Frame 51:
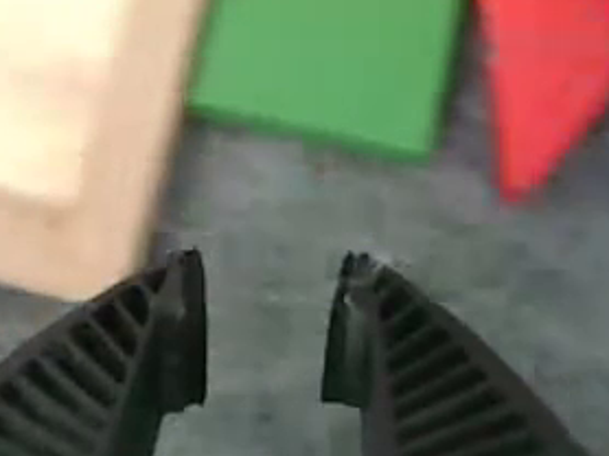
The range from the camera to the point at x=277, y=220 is 0.151 m.
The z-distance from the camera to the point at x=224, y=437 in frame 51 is 0.148 m.
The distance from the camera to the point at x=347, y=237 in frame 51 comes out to 0.151 m.
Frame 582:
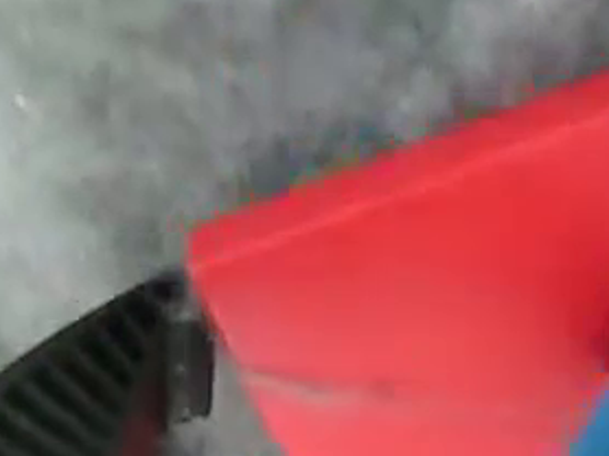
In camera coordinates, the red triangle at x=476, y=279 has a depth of 0.112 m.
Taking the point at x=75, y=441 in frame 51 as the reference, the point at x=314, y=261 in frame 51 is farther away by 0.054 m.
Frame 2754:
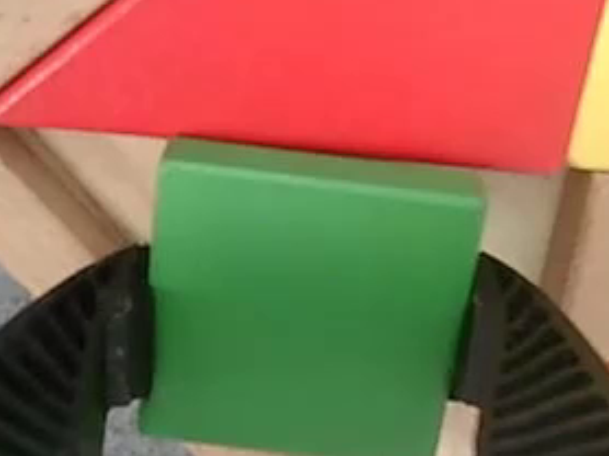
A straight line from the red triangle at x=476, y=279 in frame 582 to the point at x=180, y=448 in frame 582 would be 0.048 m long.
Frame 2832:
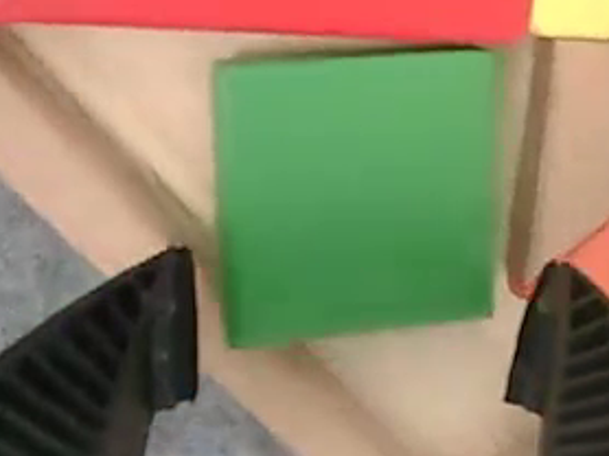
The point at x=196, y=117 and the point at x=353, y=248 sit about 0.029 m from each other.
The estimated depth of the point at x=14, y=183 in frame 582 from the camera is 0.116 m.
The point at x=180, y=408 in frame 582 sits 0.116 m from the camera.
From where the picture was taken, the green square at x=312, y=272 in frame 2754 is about 0.115 m away.
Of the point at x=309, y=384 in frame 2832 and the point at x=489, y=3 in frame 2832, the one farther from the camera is the point at x=309, y=384 in frame 2832.
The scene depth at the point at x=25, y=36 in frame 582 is 0.107 m.
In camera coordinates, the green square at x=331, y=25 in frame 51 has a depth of 0.146 m.
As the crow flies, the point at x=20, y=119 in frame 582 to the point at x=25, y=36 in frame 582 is 0.010 m.
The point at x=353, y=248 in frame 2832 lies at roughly 0.140 m from the camera.
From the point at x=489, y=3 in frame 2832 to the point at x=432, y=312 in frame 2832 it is 0.044 m.
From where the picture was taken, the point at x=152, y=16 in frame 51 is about 0.143 m away.
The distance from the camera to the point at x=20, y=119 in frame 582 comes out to 0.112 m.
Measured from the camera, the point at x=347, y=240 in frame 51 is 0.151 m away.
